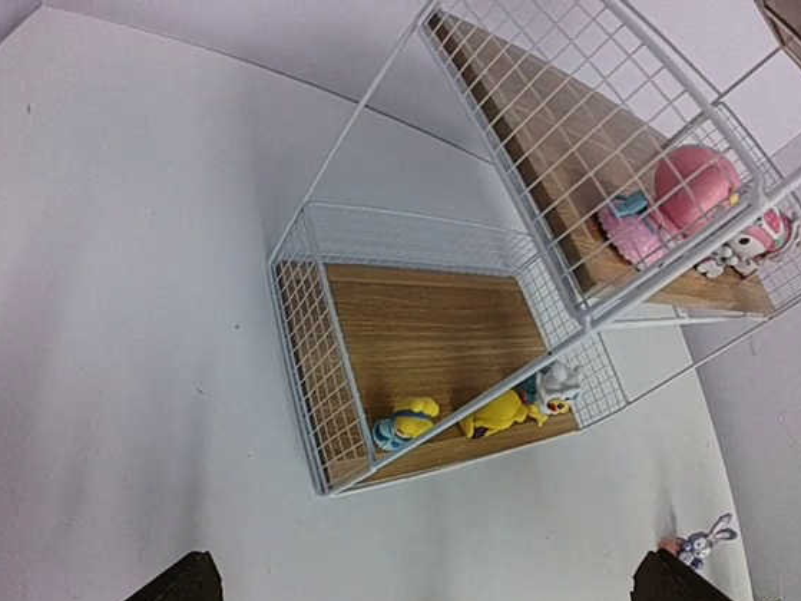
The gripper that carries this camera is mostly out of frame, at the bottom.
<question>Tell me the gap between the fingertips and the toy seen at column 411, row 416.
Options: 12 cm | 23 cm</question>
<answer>23 cm</answer>
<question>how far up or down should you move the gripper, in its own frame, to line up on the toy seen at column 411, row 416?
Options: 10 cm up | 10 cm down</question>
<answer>10 cm down</answer>
